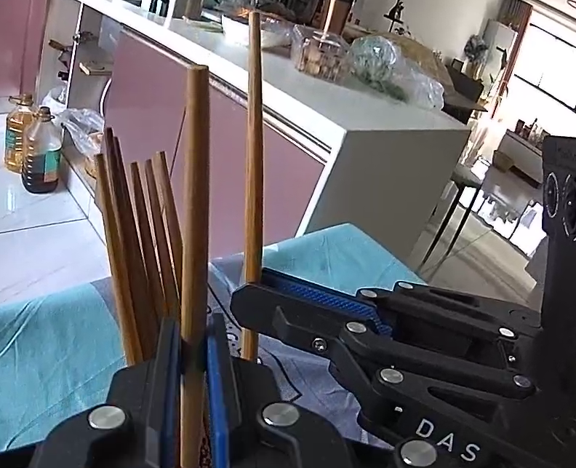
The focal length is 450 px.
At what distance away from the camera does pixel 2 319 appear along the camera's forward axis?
27.7cm

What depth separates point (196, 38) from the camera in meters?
0.963

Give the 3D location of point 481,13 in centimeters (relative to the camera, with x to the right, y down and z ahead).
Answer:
(314.1, -323.4, 583.1)

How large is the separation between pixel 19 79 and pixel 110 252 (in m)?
2.315

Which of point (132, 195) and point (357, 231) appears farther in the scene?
point (357, 231)

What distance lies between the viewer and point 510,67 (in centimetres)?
598.0

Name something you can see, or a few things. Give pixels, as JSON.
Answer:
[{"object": "brown chopstick", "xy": [193, 209]}]

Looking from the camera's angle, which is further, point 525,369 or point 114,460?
point 525,369

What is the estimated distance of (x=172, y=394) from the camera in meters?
0.086

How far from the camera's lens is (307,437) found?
7.6 cm

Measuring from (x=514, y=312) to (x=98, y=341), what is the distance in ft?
0.913

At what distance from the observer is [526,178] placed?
4.296m

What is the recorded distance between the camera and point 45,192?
5.198 feet

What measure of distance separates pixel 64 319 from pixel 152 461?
0.278 metres

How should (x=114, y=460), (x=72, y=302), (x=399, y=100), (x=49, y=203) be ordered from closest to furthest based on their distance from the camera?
(x=114, y=460) < (x=72, y=302) < (x=399, y=100) < (x=49, y=203)

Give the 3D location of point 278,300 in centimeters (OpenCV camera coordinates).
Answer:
(-0.3, 2.4, 16.3)

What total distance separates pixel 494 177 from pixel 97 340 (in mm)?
4647

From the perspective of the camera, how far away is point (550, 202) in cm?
16.6
